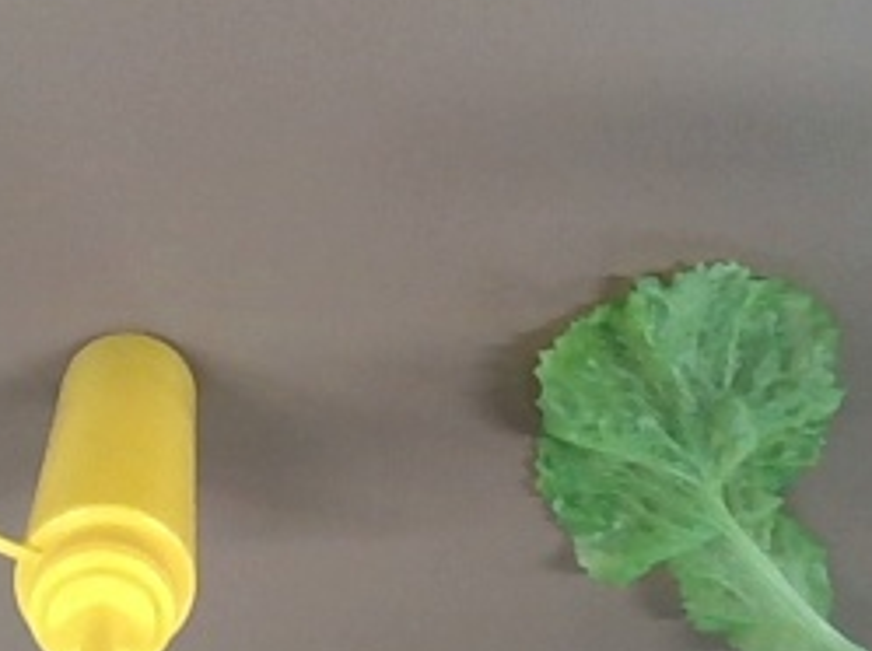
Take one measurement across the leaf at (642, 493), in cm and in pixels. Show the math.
Actual size: about 9.7 cm
Endpoints: (549, 506), (809, 471)
Apparent size = sqrt((809 - 549)^2 + (506 - 471)^2) = 262 px
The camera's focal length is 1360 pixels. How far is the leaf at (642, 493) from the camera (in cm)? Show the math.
Distance = focal length * actual size / apparent size = 1360 * 9.7 / 262 = 50.4 cm
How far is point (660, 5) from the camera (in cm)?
44.7
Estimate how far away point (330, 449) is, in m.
0.494
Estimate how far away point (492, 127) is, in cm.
45.9
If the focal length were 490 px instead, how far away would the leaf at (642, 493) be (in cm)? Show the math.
Distance = focal length * actual size / apparent size = 490 * 9.7 / 262 = 18.1 cm
